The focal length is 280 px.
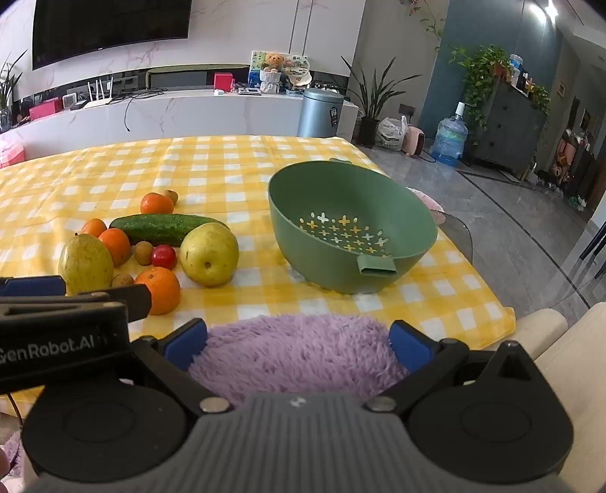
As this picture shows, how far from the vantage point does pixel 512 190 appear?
2.121m

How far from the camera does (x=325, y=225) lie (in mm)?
366

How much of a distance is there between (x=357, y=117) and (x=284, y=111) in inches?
22.94

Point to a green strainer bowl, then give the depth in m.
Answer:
(352, 227), 0.371 m

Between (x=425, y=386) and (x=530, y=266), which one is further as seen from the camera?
(x=530, y=266)

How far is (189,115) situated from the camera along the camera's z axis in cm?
150.1

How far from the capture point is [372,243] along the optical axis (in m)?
0.356

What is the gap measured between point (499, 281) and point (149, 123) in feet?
6.826

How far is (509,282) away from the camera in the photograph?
3.442 feet

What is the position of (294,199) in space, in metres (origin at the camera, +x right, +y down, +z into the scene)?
(-0.005, -0.069, 0.356)

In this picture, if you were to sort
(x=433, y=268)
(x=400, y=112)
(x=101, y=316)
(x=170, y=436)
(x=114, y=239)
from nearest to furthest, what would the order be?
(x=170, y=436), (x=101, y=316), (x=114, y=239), (x=433, y=268), (x=400, y=112)

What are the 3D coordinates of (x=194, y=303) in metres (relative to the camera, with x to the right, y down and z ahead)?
(-0.094, 0.044, 0.240)

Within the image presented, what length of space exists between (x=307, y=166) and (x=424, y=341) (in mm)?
293

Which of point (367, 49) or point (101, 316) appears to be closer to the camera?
point (101, 316)

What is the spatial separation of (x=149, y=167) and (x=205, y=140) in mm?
174

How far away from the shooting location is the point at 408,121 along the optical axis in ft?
7.027

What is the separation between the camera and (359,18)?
1.481 metres

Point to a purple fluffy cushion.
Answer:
[299, 352]

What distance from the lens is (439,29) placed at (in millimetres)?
1559

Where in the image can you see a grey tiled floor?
[511,227]
